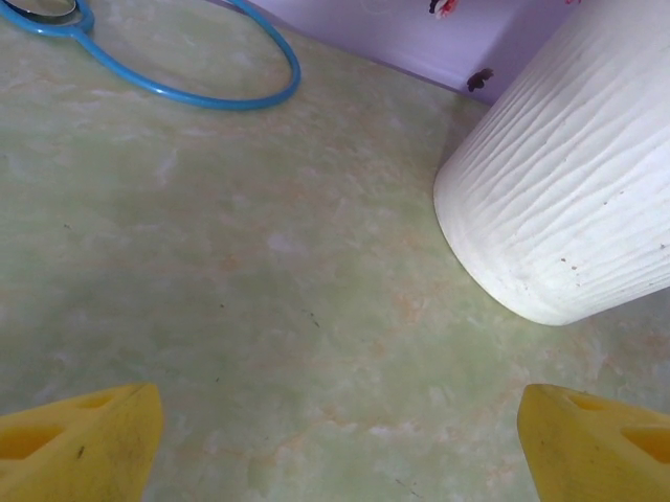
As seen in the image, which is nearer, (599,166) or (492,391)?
(599,166)

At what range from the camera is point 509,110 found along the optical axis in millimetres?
342

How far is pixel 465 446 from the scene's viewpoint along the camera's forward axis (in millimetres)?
289

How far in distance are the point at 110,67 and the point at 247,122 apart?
11.3cm

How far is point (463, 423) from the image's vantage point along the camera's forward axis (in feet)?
0.982

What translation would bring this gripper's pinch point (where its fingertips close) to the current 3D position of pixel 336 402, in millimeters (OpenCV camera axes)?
(0, 68, 169)

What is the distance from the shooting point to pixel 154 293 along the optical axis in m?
0.248

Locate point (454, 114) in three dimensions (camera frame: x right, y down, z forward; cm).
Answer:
(16.5, -18.8, 56.5)

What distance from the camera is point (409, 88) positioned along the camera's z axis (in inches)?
21.52

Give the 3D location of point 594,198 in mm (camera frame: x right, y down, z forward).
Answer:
(185, -37, 291)

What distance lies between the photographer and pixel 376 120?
46.5 centimetres

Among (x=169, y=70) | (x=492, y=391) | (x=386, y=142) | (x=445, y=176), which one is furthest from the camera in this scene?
(x=386, y=142)

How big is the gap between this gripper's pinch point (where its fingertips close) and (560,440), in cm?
4.6

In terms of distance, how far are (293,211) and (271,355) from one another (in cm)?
12.3

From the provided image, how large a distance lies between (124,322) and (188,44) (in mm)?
284

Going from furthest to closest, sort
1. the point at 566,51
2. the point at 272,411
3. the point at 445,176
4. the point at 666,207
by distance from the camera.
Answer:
the point at 445,176, the point at 566,51, the point at 666,207, the point at 272,411

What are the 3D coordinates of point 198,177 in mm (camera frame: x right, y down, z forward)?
(-103, -56, 310)

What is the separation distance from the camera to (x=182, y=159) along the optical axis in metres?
0.312

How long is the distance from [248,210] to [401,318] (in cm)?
14.6

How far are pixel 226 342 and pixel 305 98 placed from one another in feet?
0.913

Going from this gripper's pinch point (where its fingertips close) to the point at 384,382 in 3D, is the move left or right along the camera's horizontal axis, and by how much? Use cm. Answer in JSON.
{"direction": "right", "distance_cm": 3.4}

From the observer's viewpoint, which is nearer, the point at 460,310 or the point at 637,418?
the point at 637,418

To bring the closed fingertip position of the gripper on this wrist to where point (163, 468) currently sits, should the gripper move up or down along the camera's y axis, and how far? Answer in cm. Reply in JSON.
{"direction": "down", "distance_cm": 7.9}

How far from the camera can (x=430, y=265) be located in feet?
1.236

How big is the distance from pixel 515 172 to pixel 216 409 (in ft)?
0.922

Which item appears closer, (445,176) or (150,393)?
(150,393)

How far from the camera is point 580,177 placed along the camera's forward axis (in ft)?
0.958
